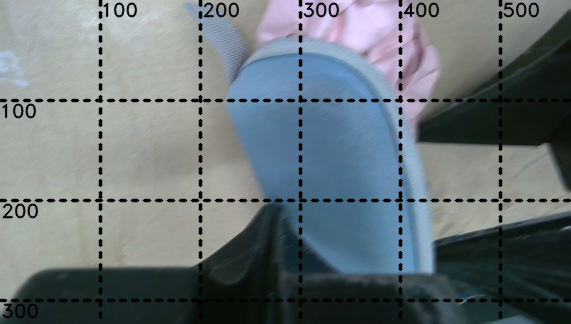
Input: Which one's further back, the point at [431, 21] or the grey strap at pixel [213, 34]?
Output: The point at [431, 21].
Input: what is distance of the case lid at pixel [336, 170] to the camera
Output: 0.118 m from the camera.
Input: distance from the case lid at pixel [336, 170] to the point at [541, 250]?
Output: Estimated: 0.081 m.
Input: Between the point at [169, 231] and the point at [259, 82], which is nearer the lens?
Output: I'd say the point at [259, 82].
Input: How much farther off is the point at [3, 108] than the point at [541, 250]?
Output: The point at [3, 108] is farther by 0.045 m.
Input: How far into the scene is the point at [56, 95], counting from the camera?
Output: Estimated at 0.153 m.
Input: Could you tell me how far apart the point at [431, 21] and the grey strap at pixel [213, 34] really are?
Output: The distance is about 0.128 m.
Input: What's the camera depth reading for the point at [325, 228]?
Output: It's about 0.134 m away.
